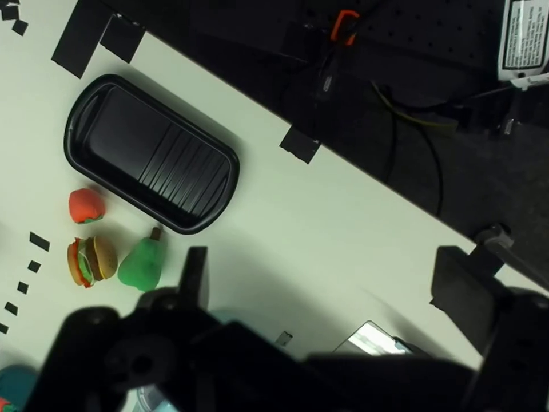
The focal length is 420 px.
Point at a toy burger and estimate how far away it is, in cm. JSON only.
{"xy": [92, 260], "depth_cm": 64.9}
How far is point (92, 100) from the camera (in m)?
0.613
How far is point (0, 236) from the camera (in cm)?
72.4
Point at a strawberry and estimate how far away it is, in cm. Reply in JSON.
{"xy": [86, 205], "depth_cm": 63.9}
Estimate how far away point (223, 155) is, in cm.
61.2
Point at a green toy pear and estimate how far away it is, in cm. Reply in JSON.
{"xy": [143, 263], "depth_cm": 63.8}
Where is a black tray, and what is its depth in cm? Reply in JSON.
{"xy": [150, 154], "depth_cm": 64.0}
